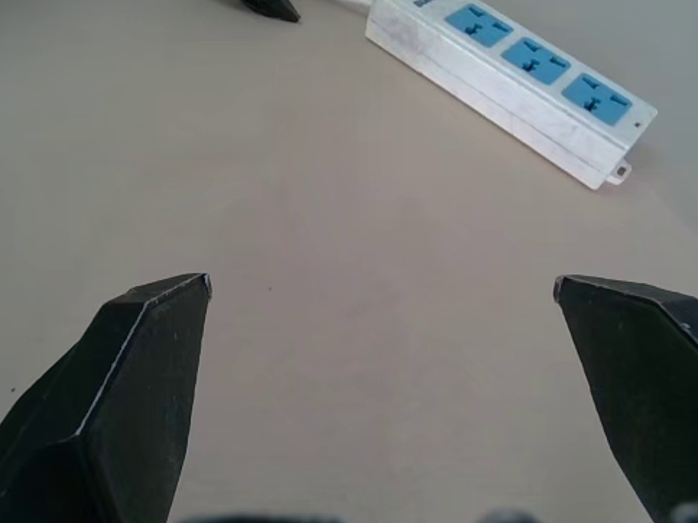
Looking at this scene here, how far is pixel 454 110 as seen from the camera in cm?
35.3

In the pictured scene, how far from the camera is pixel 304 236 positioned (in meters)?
0.269

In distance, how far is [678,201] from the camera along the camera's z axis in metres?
0.354

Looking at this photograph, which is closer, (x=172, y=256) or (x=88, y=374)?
(x=88, y=374)

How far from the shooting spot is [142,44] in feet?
1.039

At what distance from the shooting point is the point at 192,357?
0.315 ft

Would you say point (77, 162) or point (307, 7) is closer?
point (77, 162)

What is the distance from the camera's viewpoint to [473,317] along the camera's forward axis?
0.266 m

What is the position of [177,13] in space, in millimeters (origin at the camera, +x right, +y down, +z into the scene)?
(-106, -152, 340)

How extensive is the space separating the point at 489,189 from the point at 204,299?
243mm

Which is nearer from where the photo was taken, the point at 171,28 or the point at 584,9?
the point at 171,28

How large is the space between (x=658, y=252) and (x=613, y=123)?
3.02 inches

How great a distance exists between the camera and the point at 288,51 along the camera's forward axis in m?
0.346

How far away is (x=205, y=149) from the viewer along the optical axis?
0.284 meters

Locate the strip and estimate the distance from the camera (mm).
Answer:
[520, 67], 330 mm

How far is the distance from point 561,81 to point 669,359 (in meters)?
0.296

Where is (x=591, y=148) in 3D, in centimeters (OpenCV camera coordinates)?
(13.7, -6.4, 32.2)

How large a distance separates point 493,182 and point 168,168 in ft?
0.577
